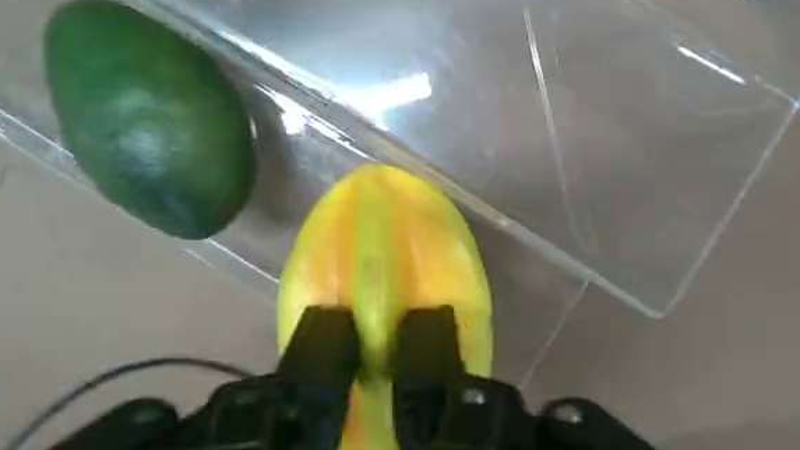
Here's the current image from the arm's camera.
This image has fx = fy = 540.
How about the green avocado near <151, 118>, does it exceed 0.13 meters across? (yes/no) No
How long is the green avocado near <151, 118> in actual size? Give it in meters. About 0.082 meters
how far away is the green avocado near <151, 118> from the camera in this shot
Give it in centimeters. About 16.7 centimeters
